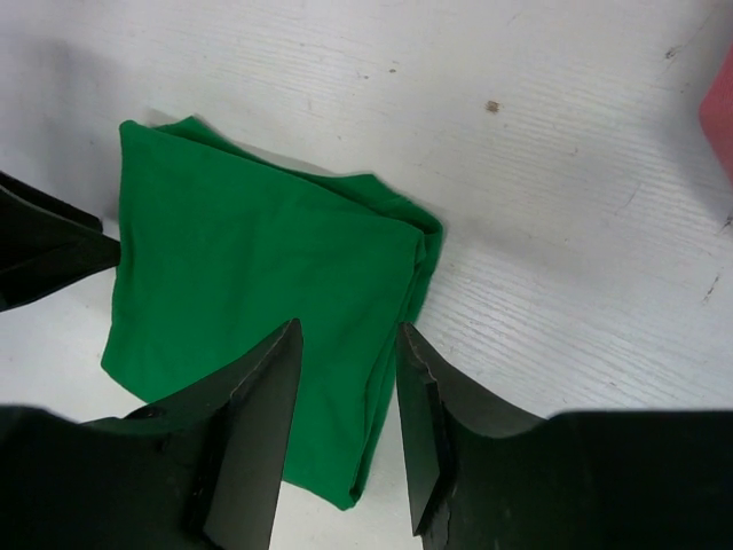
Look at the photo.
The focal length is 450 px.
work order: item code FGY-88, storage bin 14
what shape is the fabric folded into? roughly a rectangle
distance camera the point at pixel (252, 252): ~10.7 inches
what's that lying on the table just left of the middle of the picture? a folded green cloth
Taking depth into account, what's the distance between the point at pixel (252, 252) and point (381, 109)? ~4.4 inches
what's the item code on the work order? FGY-88
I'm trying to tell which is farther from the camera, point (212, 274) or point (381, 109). point (212, 274)
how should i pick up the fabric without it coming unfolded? grip all the layers together at a folded edge and lift it slowly.
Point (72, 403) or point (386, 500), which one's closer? point (386, 500)
